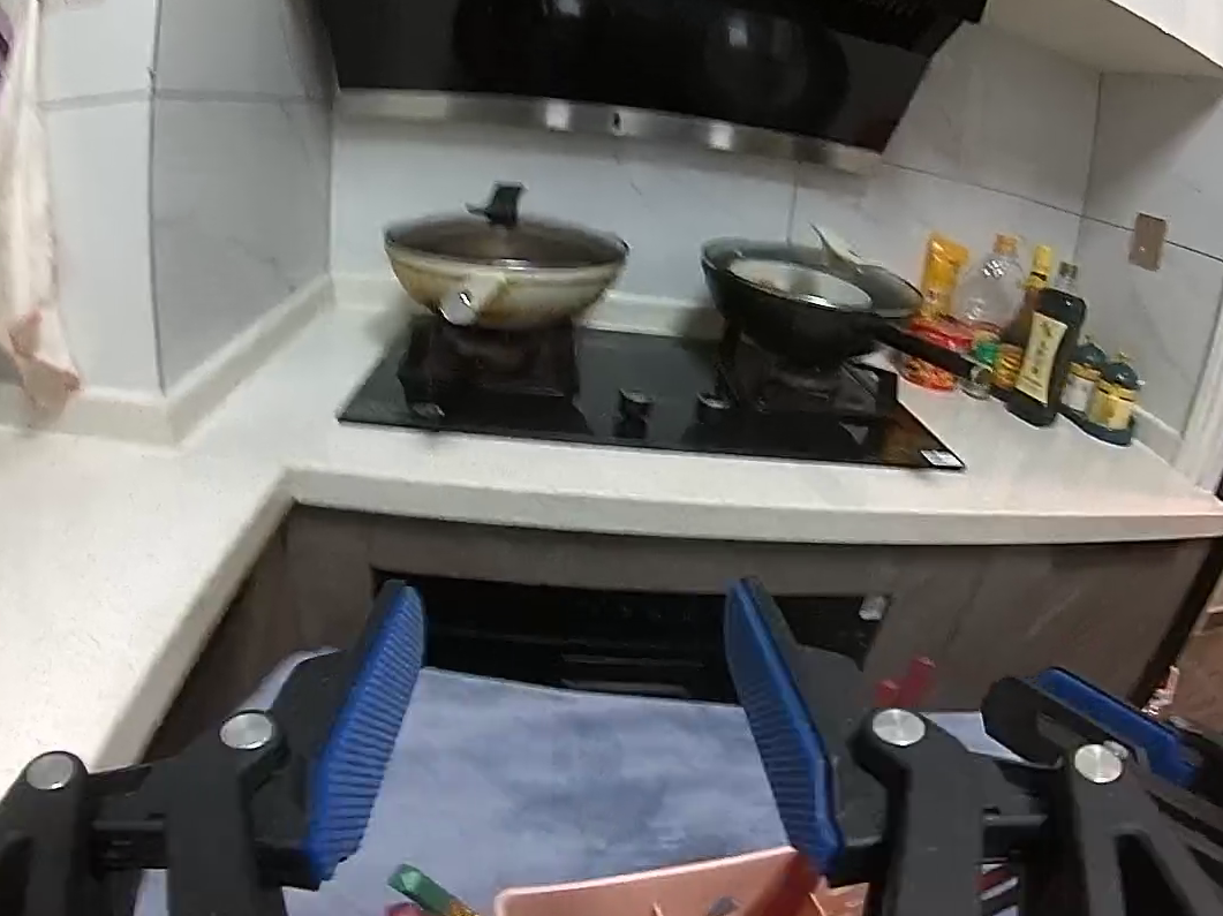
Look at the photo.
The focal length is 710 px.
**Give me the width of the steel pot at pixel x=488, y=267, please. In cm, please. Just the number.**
17.4

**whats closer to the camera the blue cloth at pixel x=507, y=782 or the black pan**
blue cloth

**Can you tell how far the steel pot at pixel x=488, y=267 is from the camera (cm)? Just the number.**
79.7

